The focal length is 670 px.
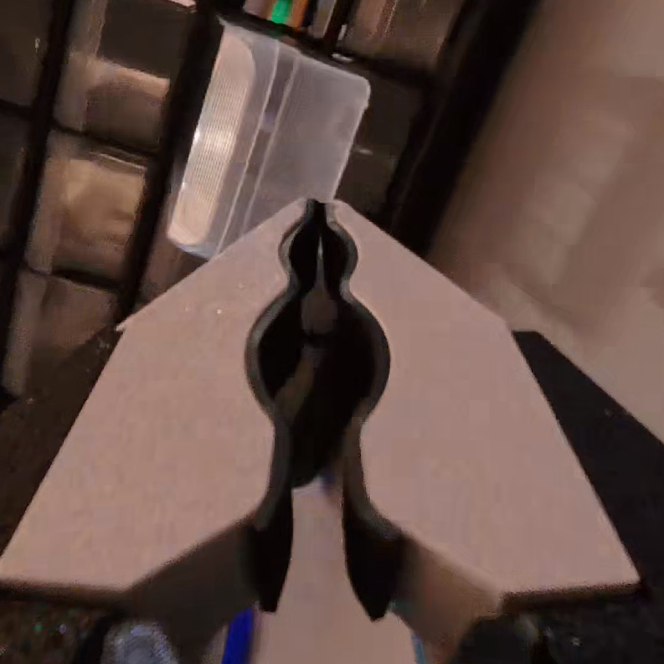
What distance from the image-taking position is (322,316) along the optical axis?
27.8cm

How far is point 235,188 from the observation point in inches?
6.30

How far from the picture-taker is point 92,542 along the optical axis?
0.229 feet

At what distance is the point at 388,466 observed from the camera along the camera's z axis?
0.08m

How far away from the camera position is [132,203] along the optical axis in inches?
10.34

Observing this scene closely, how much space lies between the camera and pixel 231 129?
16.0 cm

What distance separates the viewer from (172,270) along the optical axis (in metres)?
0.27
